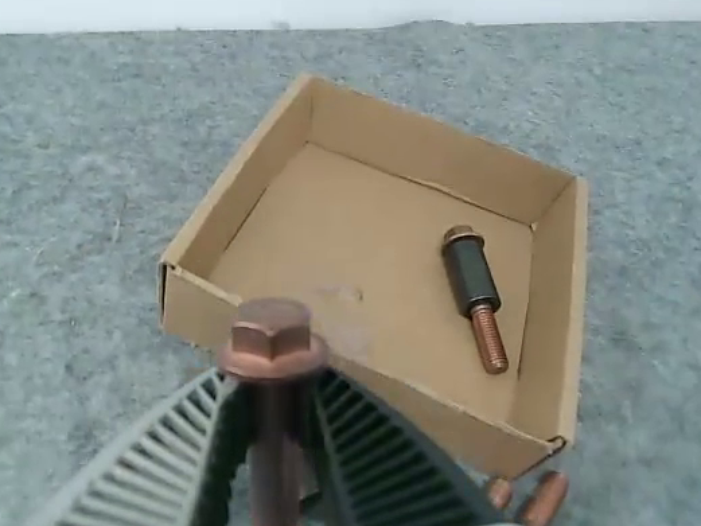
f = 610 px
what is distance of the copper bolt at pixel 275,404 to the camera 11.2 cm
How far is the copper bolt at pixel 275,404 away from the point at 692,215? 34.5 cm
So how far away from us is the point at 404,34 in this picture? 45.1 cm
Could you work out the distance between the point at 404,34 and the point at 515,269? 22.3 cm
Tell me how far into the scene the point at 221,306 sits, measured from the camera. 21.7 cm
